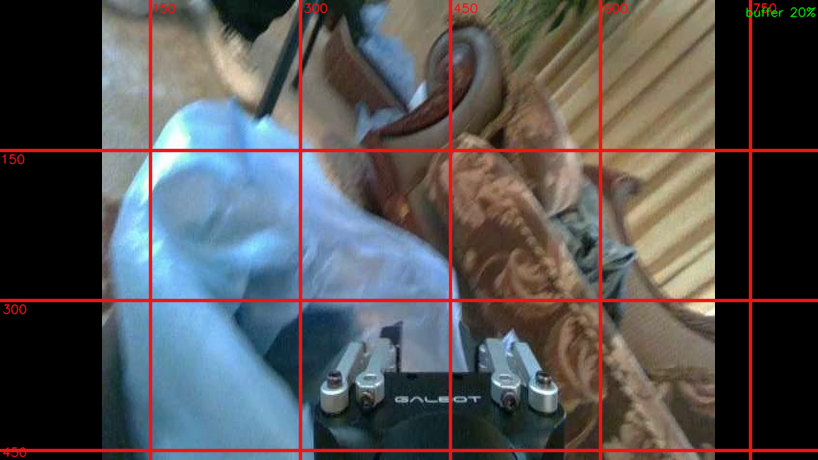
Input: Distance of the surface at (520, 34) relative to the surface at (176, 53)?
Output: My estimate is 1.80 m.
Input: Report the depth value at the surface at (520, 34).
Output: Looks like 1.90 m.
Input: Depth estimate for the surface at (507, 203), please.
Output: Depth: 0.78 m.
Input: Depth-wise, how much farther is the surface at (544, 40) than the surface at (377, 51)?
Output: I'd say 0.90 m.
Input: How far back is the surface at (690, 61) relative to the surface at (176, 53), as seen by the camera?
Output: The surface at (690, 61) is 1.18 m farther back.
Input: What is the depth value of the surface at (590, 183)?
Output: The depth is 1.51 m.
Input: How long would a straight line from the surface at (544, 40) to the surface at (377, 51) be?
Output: The distance is about 1.58 m.
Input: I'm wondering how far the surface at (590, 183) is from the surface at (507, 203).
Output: Approximately 0.98 m.
